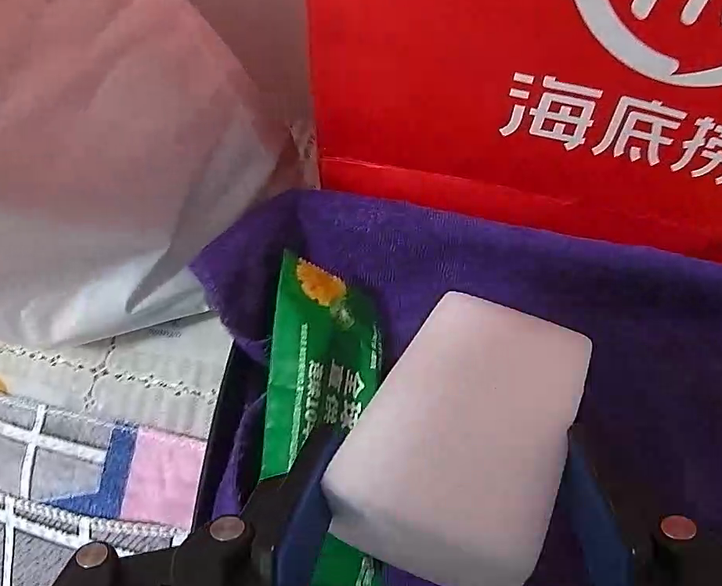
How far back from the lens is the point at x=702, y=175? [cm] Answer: 14.5
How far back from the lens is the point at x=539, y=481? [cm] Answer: 9.9
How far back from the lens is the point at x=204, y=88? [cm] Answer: 15.1
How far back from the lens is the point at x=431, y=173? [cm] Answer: 17.8
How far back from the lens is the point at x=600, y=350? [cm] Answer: 18.6
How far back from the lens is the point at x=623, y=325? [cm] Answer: 18.9
